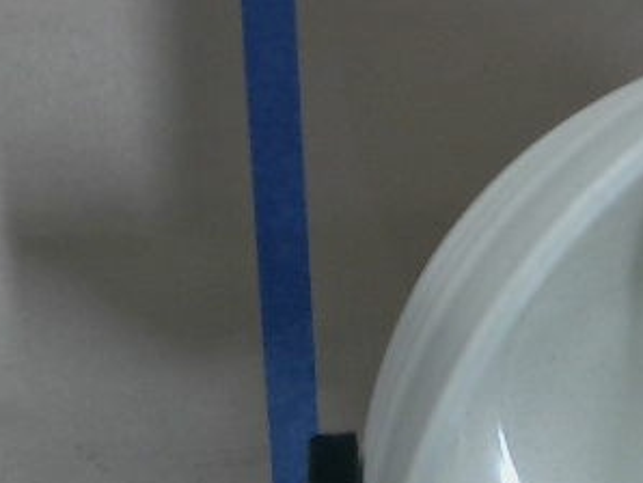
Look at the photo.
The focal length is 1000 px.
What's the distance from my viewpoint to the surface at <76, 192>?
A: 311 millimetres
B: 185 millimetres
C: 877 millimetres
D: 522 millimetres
B
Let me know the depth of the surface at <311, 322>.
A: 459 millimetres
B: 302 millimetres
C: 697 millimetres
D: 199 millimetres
D
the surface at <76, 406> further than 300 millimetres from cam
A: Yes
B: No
B
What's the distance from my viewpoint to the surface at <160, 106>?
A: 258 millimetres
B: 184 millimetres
B
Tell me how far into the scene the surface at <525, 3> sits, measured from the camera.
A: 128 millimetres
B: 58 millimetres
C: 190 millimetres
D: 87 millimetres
C
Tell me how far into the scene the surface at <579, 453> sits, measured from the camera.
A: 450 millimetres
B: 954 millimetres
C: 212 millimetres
C
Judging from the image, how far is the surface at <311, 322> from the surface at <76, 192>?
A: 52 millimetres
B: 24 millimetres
A
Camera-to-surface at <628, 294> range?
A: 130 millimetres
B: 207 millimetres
B
